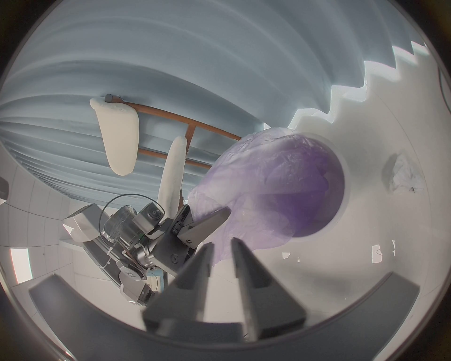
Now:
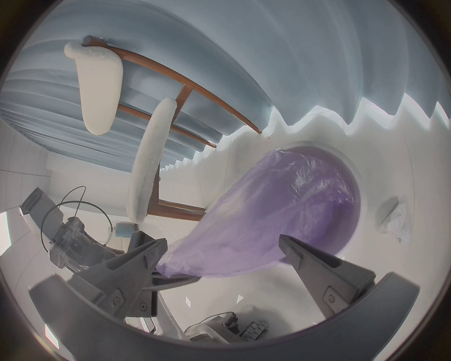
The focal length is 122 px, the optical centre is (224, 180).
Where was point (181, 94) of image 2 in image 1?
[188, 132]
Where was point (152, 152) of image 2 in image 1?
[176, 174]
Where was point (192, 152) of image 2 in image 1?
[205, 180]
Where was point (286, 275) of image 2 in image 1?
[317, 269]
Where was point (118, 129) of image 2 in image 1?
[139, 170]
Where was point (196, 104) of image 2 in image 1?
[201, 138]
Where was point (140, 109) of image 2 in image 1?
[156, 150]
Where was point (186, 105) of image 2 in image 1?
[193, 140]
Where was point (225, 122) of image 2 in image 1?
[228, 147]
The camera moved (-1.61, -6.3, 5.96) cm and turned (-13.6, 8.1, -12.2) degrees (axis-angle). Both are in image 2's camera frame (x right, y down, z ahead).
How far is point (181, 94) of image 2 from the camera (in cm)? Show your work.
Match in image 1: (188, 132)
Lens distortion: too large to triangulate
Estimated depth ≈ 32.3 cm
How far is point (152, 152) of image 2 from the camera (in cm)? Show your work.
Match in image 1: (176, 174)
Lens distortion: too large to triangulate
Estimated depth ≈ 21.0 cm
